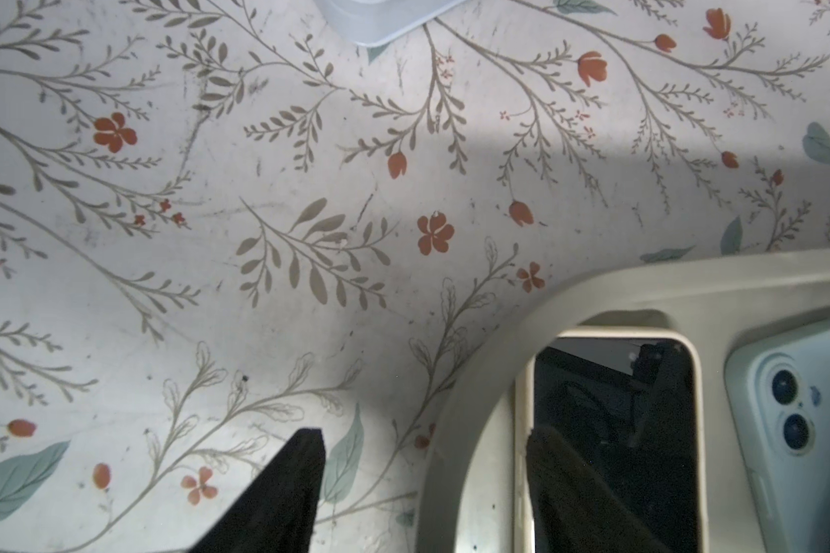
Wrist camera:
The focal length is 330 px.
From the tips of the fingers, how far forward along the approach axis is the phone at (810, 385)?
Looks like 4.3 centimeters.
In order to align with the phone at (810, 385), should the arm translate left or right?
My answer: right.
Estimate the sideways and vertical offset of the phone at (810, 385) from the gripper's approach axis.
It's 17.1 centimeters to the right and 2.4 centimeters down.
